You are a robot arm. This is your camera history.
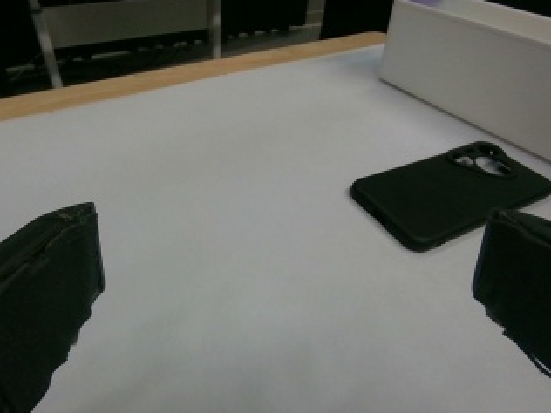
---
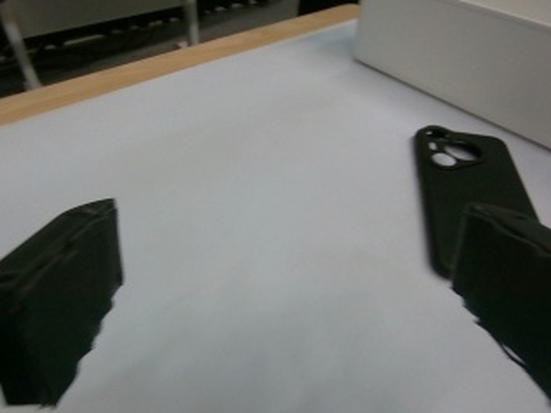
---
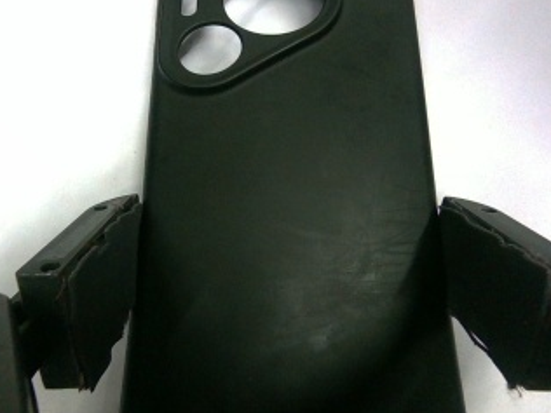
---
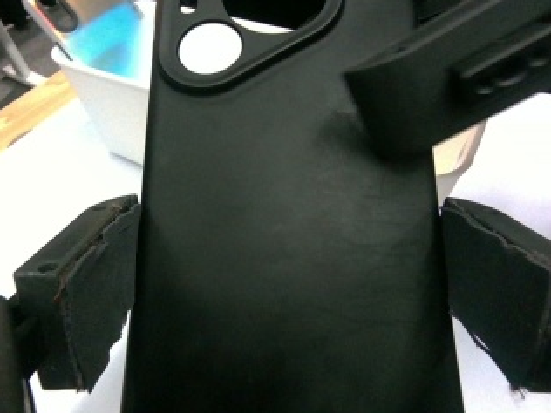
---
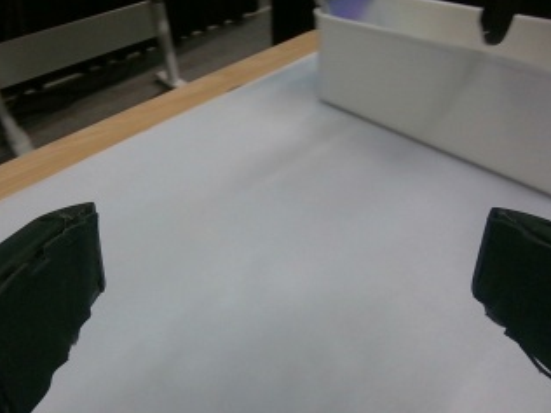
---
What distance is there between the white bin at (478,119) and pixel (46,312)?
Close to 329 mm.
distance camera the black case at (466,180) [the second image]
Roughly 301 mm from the viewpoint.
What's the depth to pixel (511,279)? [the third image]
Roughly 68 mm from the viewpoint.
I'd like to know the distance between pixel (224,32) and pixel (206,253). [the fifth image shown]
Somewhere around 2388 mm.
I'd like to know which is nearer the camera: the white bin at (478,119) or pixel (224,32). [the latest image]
The white bin at (478,119) is nearer the lens.
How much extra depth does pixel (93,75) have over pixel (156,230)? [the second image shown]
Looks like 194 mm.
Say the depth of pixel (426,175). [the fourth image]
Maybe 91 mm.
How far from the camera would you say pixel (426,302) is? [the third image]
Roughly 84 mm from the viewpoint.
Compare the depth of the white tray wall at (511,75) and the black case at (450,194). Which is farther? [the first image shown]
The white tray wall.
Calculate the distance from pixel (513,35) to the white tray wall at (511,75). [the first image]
roughly 35 mm
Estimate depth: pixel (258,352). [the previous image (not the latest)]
82 mm from the camera.
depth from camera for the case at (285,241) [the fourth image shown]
It's 87 mm away.
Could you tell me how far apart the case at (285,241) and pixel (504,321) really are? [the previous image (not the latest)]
About 45 mm apart.
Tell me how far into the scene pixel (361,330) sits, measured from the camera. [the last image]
I'd say 230 mm.
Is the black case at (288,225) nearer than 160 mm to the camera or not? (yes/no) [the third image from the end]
Yes.
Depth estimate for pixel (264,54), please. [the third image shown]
Looks like 96 mm.
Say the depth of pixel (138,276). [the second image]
230 mm, roughly.
